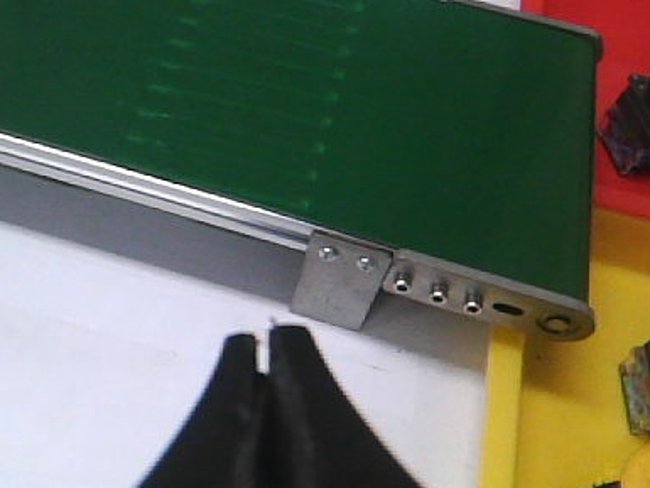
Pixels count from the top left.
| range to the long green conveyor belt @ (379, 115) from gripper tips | 26.1 centimeters. |
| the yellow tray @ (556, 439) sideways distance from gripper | 12.6 centimeters to the right. |
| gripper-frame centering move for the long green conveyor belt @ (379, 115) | 5.1 centimeters to the right; 3.6 centimeters down. |
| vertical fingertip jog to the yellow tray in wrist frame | 16.5 centimeters down. |
